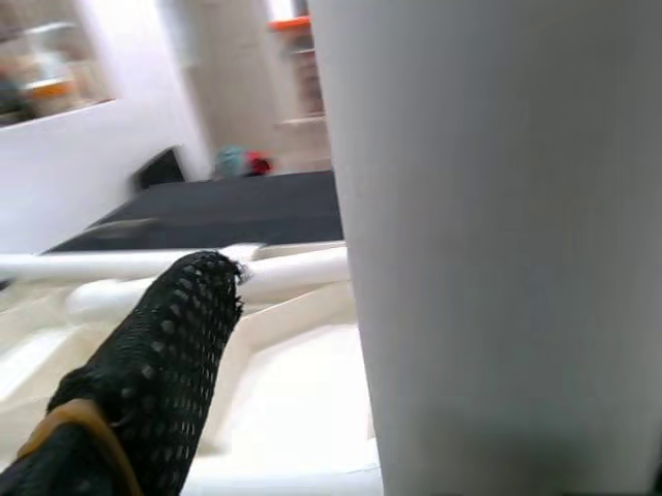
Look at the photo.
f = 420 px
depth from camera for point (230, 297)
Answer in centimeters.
~8.5 centimeters
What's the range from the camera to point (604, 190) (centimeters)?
~3.3 centimeters
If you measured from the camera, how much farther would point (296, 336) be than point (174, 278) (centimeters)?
~24.3 centimeters
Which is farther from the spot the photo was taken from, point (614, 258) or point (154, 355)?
point (154, 355)
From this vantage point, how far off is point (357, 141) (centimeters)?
~3.9 centimeters
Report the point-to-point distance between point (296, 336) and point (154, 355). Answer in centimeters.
~26.6 centimeters
